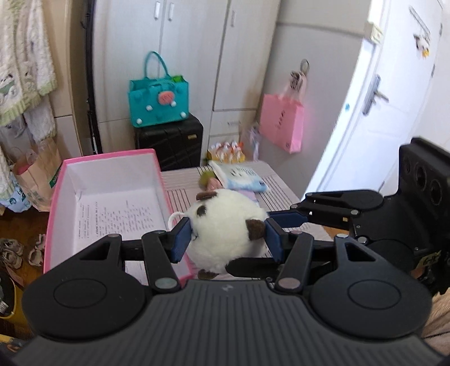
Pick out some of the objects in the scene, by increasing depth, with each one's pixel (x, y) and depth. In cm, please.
pink white box: [95, 197], 41.1 cm
white blue snack bag: [233, 176], 49.1 cm
green plush toy: [204, 178], 49.2 cm
white door: [124, 32], 75.4 cm
teal felt bag: [165, 99], 89.9 cm
white door: [193, 31], 90.8 cm
white door: [251, 24], 99.8 cm
white wardrobe: [222, 48], 103.6 cm
black suitcase: [177, 145], 104.6 cm
pink gift bag: [281, 120], 111.2 cm

